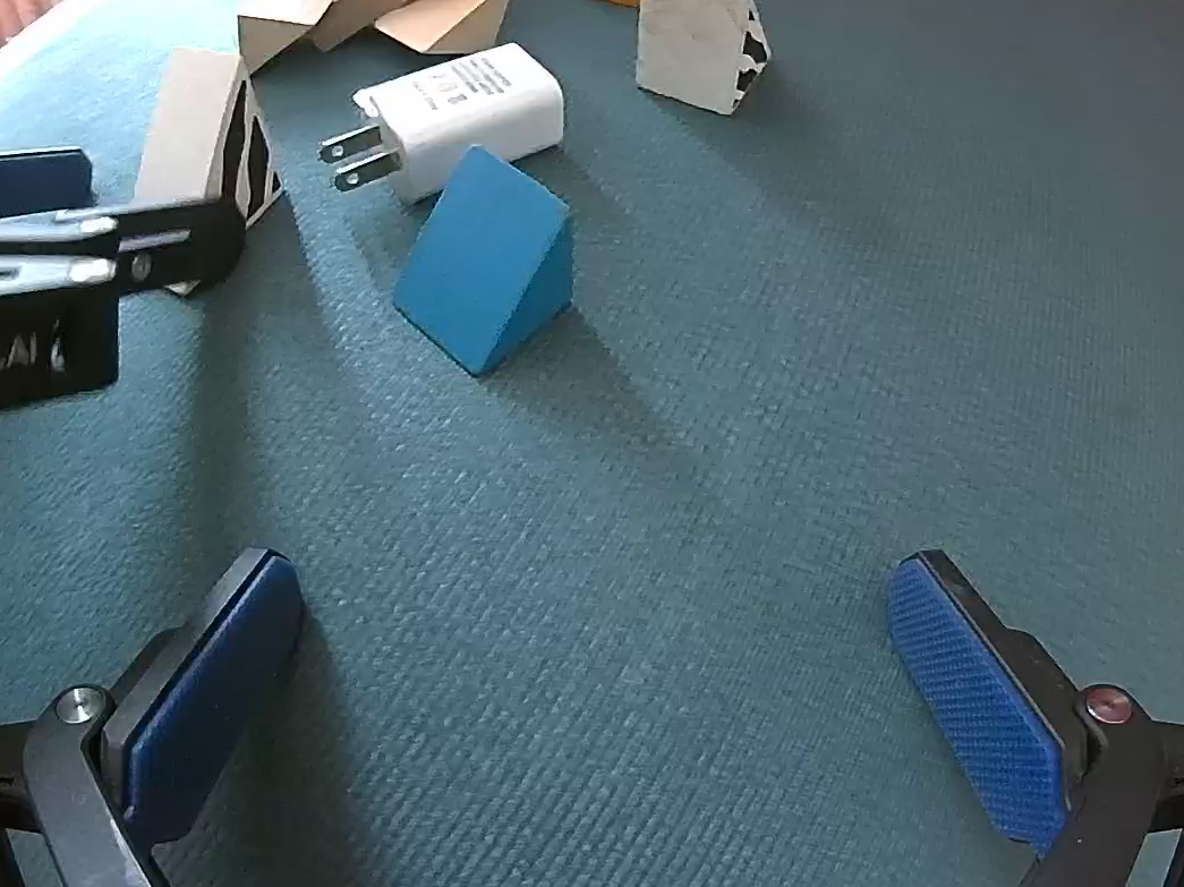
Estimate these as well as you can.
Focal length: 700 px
Compared to 3 inches, is the blue block near x=486, y=274 wider? (yes/no) -> No.
What is the distance between the camera and the blue block near x=486, y=274 (inches)? -> 5.3 inches.
